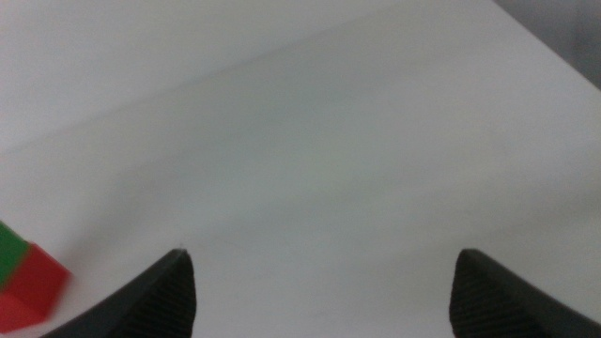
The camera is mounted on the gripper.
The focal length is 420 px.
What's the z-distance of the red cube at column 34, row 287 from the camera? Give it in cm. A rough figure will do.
34 cm
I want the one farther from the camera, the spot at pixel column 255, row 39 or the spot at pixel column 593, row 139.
the spot at pixel column 255, row 39
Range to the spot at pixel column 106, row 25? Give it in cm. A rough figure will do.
55 cm
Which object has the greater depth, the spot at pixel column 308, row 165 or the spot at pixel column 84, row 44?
the spot at pixel column 84, row 44
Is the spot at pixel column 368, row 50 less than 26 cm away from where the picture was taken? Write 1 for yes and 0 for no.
0
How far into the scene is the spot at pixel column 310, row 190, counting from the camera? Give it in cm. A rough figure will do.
36 cm
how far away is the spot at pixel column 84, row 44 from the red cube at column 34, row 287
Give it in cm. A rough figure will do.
35 cm
